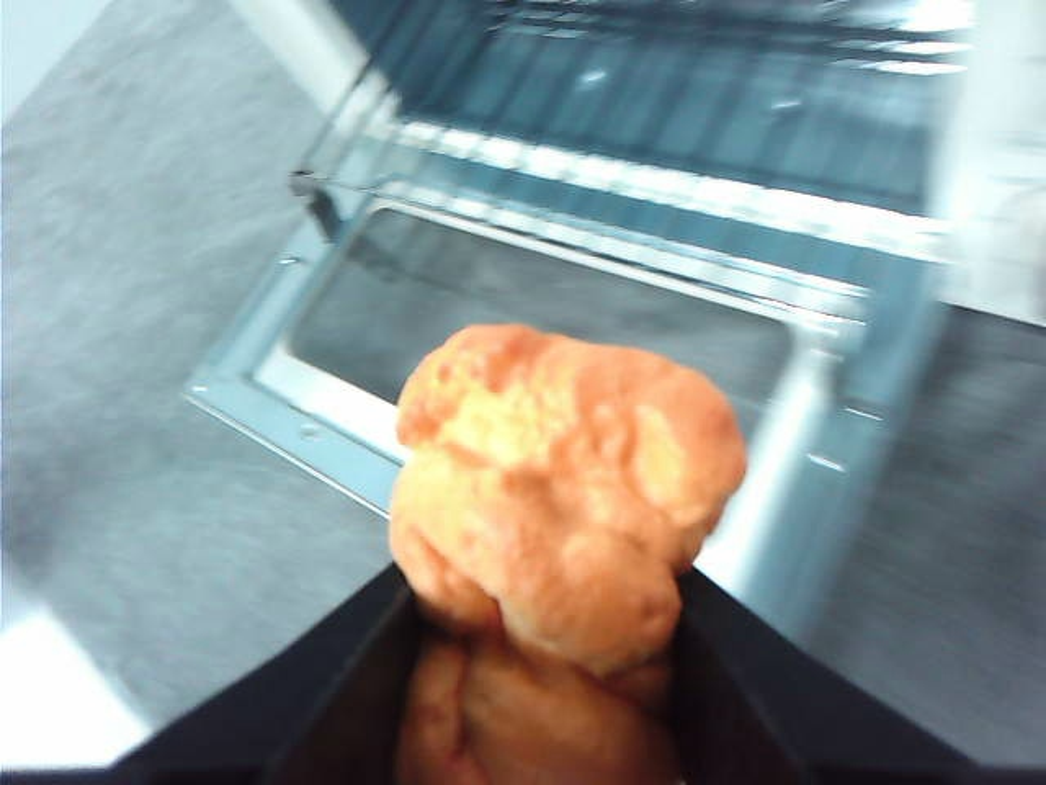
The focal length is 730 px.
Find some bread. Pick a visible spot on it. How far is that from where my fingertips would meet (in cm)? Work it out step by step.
Where the fingertips would meet: pixel (541, 567), depth ≈ 12.3 cm
Bread: pixel (567, 478), depth ≈ 9.8 cm
Ahead = object depth - fingertip depth = 9.8 - 12.3 = -2.5 cm
Right of the fingertips ≈ 0.3 cm
Down from the fingertips ≈ -1.8 cm
Straight-line distance = √(ahead² + right² + down²) = √((-2.5)² + 0.3² + (-1.8)²) = 3.1 cm
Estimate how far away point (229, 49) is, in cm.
56.9
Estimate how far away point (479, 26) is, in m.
0.409
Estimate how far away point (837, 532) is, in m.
0.260
